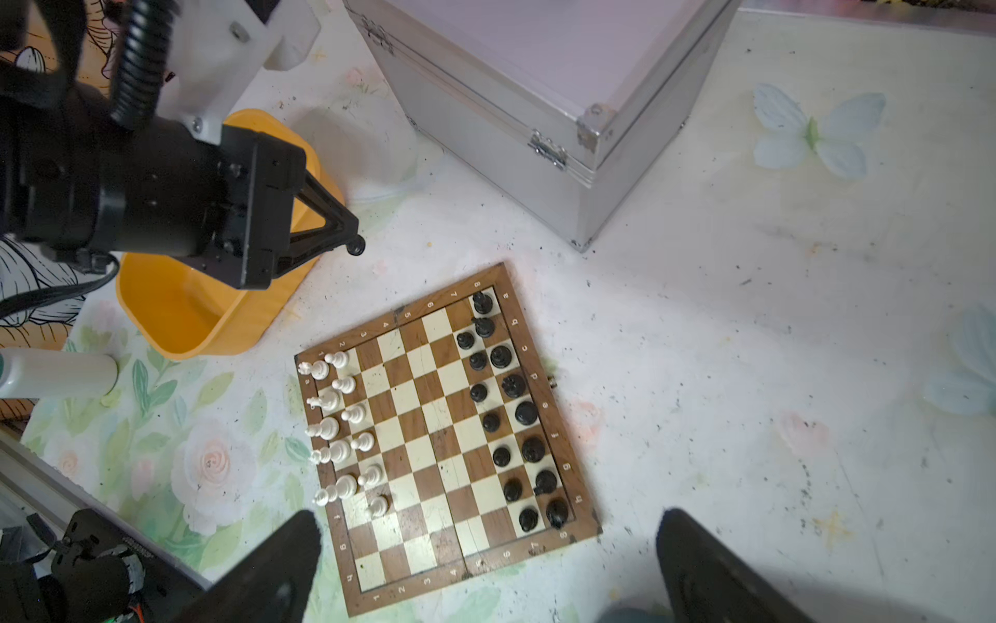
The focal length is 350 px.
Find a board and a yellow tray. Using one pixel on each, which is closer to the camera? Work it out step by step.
Board: pixel (447, 535), depth ≈ 30.8 cm
Yellow tray: pixel (195, 316), depth ≈ 41.8 cm
Comparison: 30.8 < 41.8
Closer to the camera: board
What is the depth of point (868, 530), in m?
0.262
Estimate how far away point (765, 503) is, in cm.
27.8
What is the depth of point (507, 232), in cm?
36.1
